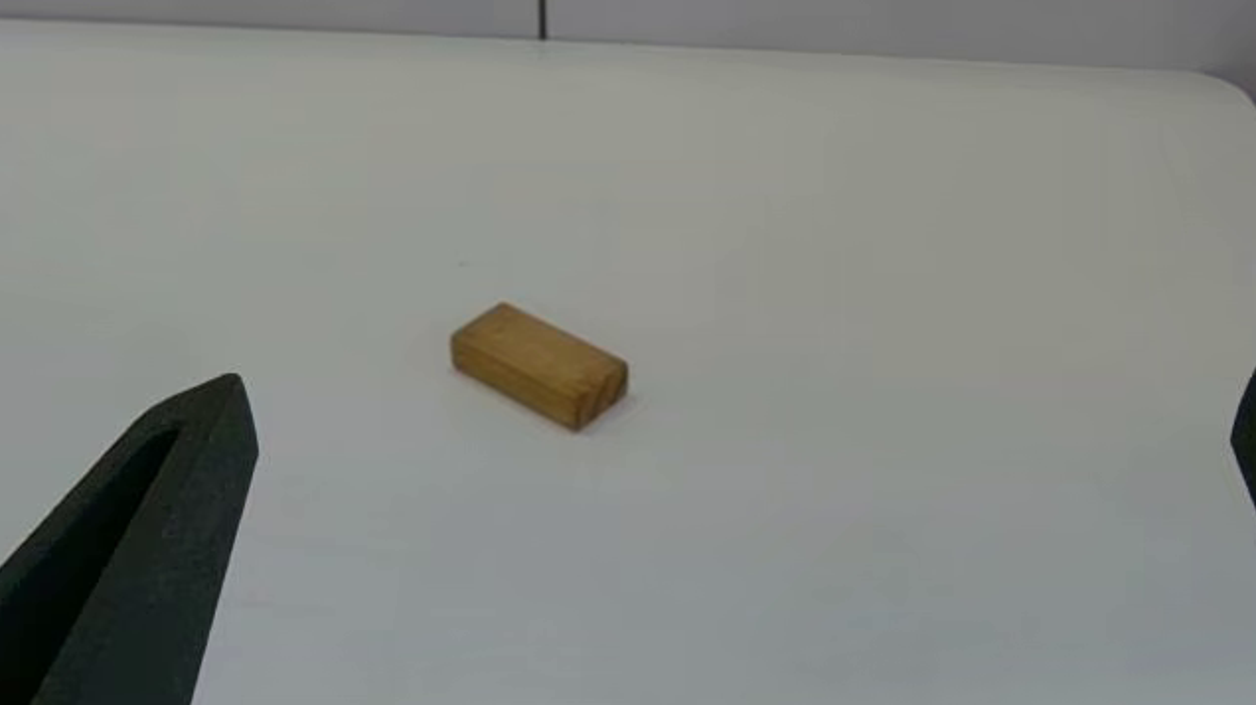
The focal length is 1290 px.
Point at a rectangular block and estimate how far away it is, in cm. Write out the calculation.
Position in the image: (518, 354)
Opposite edges: (464, 328), (612, 402)
Apparent size = √((612 − 464)² + (402 − 328)²) = 165 px
Actual size ≈ 5.9 cm
Distance from the camera = focal length × actual size / apparent size = 1290 × 5.9 / 165 = 46.1 cm
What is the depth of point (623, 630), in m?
0.373
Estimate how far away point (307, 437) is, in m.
0.433
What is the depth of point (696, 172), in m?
0.576
